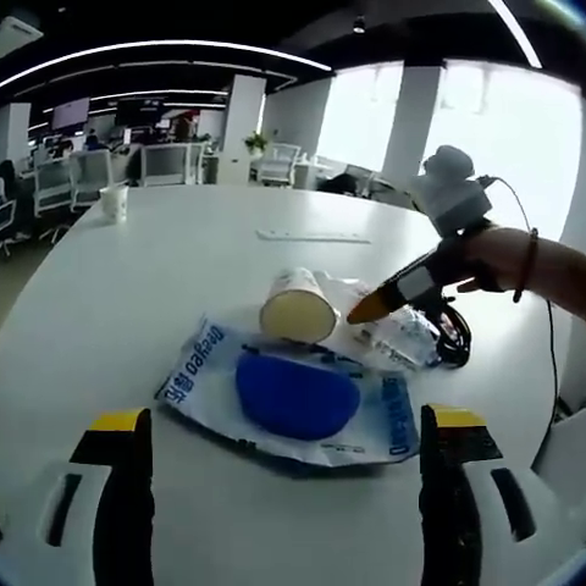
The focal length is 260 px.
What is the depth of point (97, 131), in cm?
317.5
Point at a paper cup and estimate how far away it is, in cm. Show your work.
Pixel: (297, 311)
Edges: (269, 294), (335, 324)
Size in the image = √((335 - 269)² + (324 - 294)²) = 72 px
Physical size ≈ 7.1 cm
Depth = focal length × physical size / size in the image = 260 × 7.1 / 72 = 25.6 cm
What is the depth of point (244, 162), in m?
2.77
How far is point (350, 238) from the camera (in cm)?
60.6
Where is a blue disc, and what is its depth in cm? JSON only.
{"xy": [299, 402], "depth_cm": 19.9}
